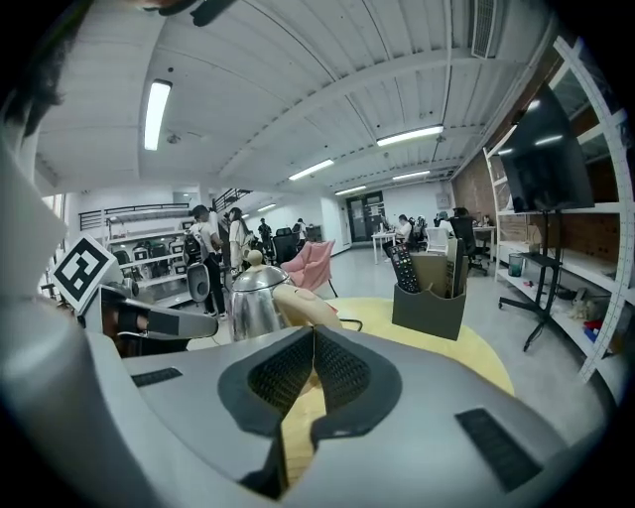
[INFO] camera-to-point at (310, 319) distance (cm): 17
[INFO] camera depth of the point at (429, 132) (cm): 179
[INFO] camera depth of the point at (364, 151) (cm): 318
